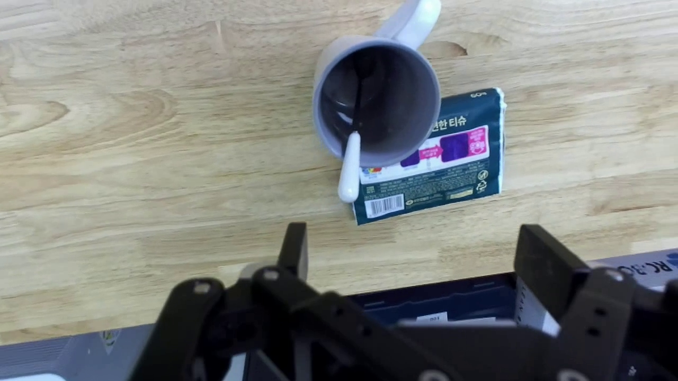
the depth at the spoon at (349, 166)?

248 mm

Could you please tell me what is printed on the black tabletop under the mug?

The tabletop isn't black; it is light-coloured wood, and no printing is visible on it.

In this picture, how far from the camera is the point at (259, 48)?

348 mm

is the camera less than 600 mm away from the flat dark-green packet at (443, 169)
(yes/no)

Yes

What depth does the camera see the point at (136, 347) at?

1048 mm

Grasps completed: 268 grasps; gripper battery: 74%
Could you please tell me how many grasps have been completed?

268 grasps have been completed.

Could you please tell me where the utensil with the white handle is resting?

Inside the mug

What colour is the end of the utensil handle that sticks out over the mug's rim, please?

The end of the handle is white.

